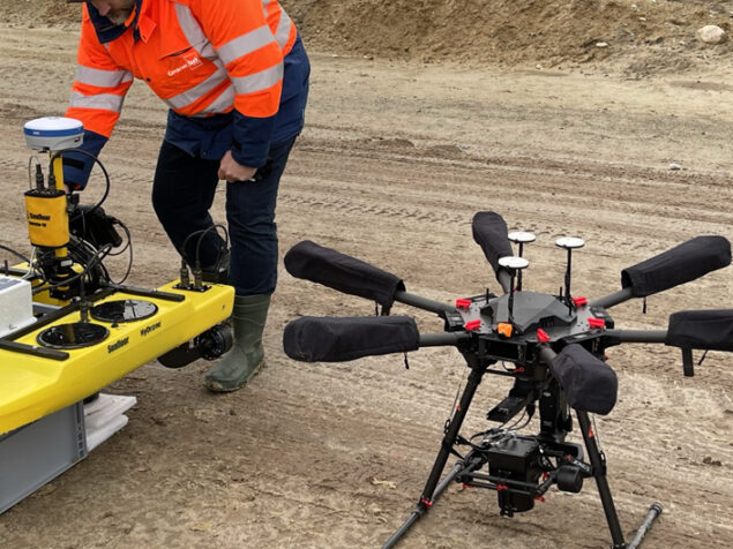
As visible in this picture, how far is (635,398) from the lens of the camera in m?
4.63

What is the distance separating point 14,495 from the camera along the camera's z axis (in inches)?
145

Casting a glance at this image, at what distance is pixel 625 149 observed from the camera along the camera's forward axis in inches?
369

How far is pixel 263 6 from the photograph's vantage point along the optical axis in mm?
4187

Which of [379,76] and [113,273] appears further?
[379,76]

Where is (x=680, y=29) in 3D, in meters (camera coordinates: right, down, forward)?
(3.69, -2.89, 13.46)

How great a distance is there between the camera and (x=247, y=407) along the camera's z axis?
4.51 meters

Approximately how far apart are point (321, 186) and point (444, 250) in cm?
176

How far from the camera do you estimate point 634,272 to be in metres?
3.46

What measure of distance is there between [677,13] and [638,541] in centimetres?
1146

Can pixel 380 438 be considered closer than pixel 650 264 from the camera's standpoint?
No

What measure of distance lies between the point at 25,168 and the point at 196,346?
4.53 m

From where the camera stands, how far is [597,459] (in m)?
3.27

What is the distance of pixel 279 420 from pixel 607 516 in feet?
4.89

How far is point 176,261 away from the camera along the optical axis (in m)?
6.31

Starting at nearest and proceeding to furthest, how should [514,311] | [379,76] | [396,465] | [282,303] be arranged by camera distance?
1. [514,311]
2. [396,465]
3. [282,303]
4. [379,76]

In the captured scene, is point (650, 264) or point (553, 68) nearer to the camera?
point (650, 264)

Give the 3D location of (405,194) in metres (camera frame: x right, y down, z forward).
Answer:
(0.27, -0.56, 7.85)

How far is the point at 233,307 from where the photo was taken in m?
4.64

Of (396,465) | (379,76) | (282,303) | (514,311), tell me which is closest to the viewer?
(514,311)

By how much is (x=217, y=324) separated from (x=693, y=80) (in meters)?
9.17

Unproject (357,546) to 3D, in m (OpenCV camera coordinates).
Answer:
(-0.03, 0.86, 3.52)

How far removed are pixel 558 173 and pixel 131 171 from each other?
127 inches
